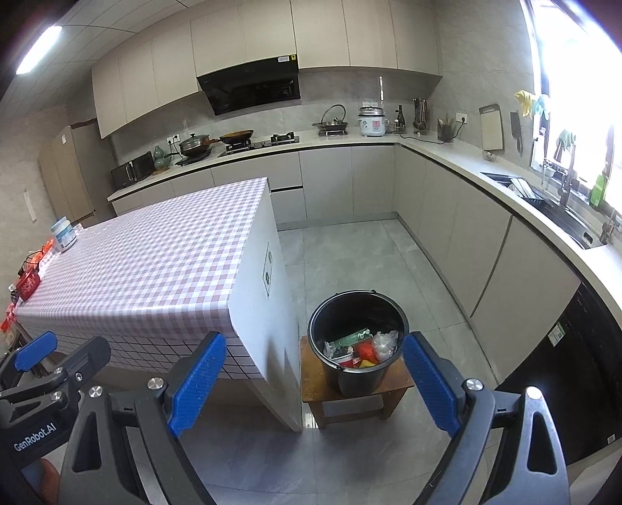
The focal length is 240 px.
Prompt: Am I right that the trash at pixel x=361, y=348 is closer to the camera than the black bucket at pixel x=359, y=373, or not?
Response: No.

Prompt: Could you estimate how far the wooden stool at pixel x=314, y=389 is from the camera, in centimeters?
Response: 66.6 centimeters.

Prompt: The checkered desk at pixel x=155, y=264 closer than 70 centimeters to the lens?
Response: Yes.

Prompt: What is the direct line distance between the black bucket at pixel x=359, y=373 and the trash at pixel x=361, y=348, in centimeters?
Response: 15.0 centimeters.

